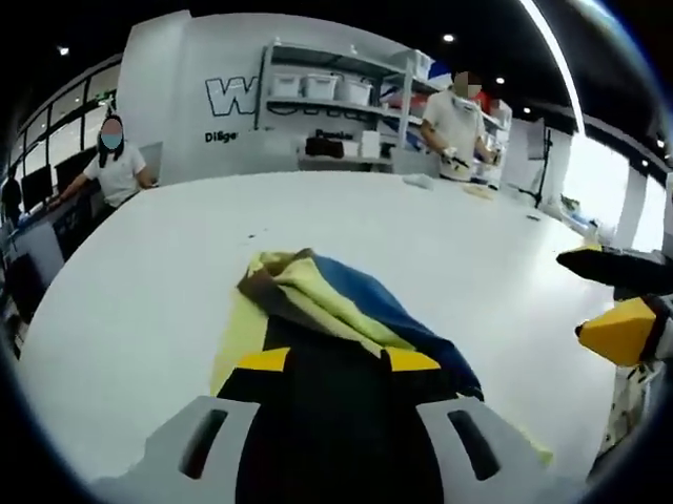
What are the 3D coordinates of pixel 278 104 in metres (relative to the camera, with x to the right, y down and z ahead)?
(-0.671, -1.566, 1.934)

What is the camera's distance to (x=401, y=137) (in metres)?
2.153

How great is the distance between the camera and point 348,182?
0.799m

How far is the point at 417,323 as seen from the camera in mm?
193

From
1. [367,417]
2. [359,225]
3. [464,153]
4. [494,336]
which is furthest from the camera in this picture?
[464,153]

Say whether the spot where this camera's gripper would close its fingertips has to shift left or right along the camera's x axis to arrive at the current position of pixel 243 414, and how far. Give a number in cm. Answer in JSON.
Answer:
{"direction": "left", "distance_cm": 2.7}

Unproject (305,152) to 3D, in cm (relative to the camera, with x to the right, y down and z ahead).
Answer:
(-33.1, -91.5, 191.0)

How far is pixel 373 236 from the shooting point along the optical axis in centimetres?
40.4

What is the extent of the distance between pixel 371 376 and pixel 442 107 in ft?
5.353

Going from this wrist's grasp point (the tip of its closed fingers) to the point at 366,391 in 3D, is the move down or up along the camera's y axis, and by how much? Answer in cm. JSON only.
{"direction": "down", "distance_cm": 5.0}

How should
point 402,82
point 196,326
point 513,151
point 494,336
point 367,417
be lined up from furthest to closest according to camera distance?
point 513,151
point 402,82
point 494,336
point 196,326
point 367,417

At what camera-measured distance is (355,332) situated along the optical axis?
18.7cm

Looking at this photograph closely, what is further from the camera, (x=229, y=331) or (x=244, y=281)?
(x=244, y=281)

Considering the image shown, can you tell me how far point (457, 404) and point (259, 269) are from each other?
0.239 m

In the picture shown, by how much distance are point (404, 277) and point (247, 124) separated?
2.451 metres

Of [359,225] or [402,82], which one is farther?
[402,82]

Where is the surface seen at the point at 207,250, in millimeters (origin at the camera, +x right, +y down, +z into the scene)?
(-211, -2, 309)

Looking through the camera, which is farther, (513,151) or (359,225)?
(513,151)

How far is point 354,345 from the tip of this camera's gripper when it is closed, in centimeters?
6.0

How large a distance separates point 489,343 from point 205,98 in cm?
271.6

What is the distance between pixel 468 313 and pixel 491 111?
518.7 cm

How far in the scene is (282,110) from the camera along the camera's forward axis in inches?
80.82

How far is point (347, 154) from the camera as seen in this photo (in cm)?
211.8

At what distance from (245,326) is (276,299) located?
0.144 ft

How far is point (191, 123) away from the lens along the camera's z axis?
5.445ft

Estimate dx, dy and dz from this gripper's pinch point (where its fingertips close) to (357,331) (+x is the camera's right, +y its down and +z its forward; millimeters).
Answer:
(17, 21, 67)

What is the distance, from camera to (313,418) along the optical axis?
0.117m
